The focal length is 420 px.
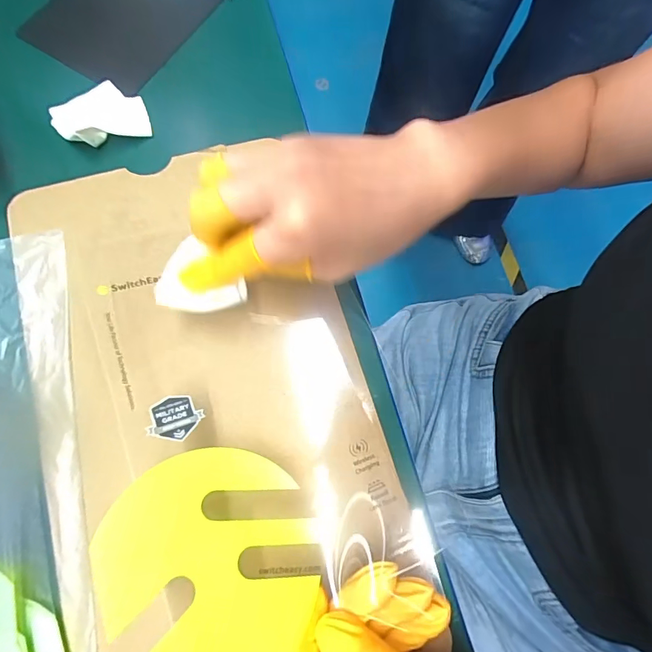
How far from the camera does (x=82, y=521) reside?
0.227 metres

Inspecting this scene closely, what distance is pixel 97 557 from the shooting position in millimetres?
170

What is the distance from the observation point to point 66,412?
23.9 cm

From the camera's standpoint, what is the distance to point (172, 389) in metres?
0.244

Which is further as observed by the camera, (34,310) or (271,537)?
(34,310)

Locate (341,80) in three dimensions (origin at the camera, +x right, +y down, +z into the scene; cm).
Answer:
(5.2, -83.4, 142.4)

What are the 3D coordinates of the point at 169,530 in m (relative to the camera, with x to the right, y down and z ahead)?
(-0.068, 0.089, 0.183)

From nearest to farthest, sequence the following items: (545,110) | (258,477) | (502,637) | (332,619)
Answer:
1. (332,619)
2. (258,477)
3. (545,110)
4. (502,637)

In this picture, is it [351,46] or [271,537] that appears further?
[351,46]

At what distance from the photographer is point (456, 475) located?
37.0 cm

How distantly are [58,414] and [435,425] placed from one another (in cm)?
30.7

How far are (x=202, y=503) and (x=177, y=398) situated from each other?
0.052 meters

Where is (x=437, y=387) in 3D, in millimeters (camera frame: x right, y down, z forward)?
(108, 59, 406)

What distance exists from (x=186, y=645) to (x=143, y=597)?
2.5 cm

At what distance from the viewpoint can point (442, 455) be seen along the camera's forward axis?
0.388 meters

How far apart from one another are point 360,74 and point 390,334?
52.08 inches

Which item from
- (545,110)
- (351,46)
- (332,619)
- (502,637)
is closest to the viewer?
(332,619)

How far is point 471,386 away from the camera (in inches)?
14.61

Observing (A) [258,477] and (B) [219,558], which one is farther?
(A) [258,477]

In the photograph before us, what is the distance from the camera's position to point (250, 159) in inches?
7.71

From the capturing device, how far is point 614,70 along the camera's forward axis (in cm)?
28.6

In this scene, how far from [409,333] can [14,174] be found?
0.357m

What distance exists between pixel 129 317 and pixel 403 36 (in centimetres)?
56.5
